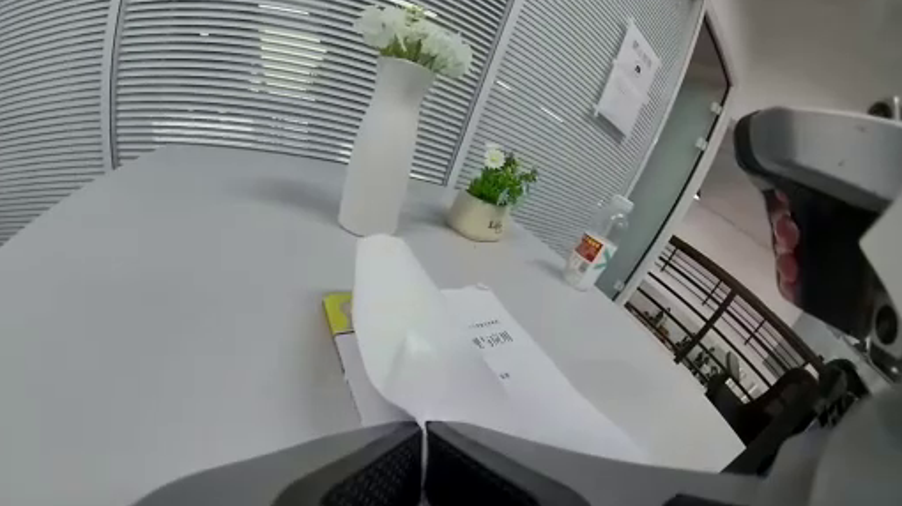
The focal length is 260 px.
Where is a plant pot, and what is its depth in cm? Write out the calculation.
Pixel: (478, 220)
Edges: (449, 208), (505, 229)
Size in the image = √((505 - 449)² + (229 - 208)²) = 60 px
True size ≈ 12.4 cm
Distance from the camera = focal length · true size / size in the image = 260 · 12.4 / 60 = 53.7 cm
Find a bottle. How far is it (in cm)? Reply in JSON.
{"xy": [600, 243], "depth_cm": 43.2}
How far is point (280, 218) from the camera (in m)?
0.358
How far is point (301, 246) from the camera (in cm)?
31.3
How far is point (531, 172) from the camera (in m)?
0.484
